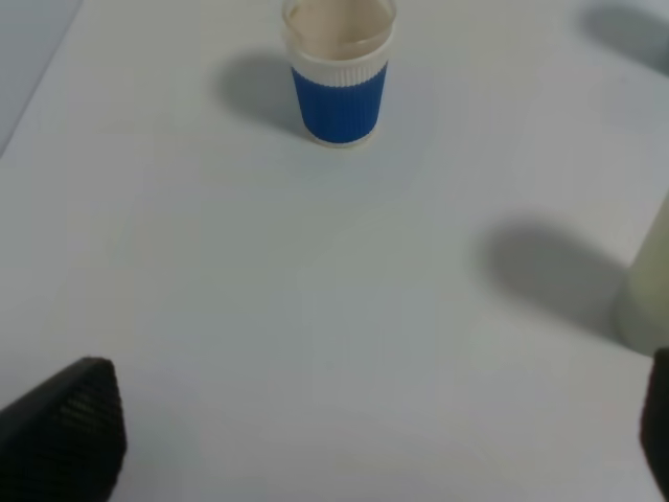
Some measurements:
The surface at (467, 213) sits 41.3 cm from the camera.
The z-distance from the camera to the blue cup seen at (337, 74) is 38.2 cm.
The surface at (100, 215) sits 41.2 cm from the camera.
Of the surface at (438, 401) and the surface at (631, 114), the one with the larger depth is the surface at (631, 114).
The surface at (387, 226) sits 40.7 cm from the camera.
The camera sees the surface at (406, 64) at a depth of 51.3 cm.
